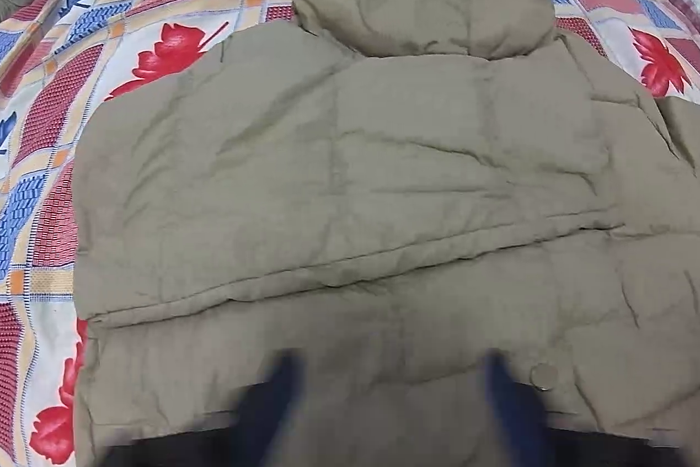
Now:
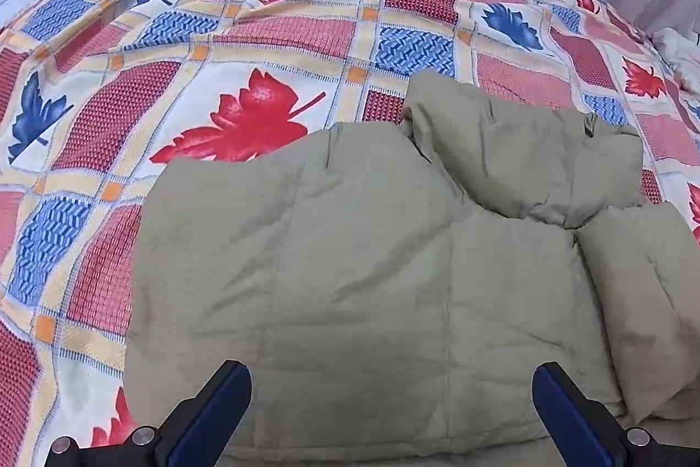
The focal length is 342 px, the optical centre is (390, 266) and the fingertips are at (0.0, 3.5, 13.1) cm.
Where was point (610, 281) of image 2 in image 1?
[523, 87]
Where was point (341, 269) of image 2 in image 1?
[225, 128]
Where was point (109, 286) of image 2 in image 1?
[62, 228]
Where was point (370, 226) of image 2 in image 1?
[252, 90]
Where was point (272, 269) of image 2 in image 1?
[169, 149]
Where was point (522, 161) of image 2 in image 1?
[407, 12]
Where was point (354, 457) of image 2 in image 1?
[260, 292]
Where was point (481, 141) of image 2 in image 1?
[358, 5]
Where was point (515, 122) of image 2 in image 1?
out of view
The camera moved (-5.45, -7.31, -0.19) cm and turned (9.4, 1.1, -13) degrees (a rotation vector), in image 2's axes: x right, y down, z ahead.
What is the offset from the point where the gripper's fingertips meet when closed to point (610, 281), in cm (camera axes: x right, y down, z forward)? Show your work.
Match in image 1: (523, 87)
Lens distortion: too large to triangulate
Estimated depth ≈ 21.0 cm
Right of the camera ≈ 15.9 cm
Down from the camera ≈ 1.1 cm
Offset = (right, down, depth) − fingertips = (15.9, 1.1, 21.0) − (0.0, 3.5, 13.1) = (15.9, -2.4, 7.9) cm
Between the fingers? no
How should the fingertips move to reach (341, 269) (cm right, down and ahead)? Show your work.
Match in image 1: (225, 128)
Lens distortion: too large to triangulate
Estimated depth ≈ 18.3 cm
Right of the camera = (x − centre x) × depth / focal length = (341 − 390) × 18.3 / 342 = -2.6 cm
Down from the camera = (y − centre y) × depth / focal length = (269 − 266) × 18.3 / 342 = 0.2 cm
Offset = (right, down, depth) − fingertips = (-2.6, 0.2, 18.3) − (0.0, 3.5, 13.1) = (-2.6, -3.3, 5.2) cm
Between the fingers? no
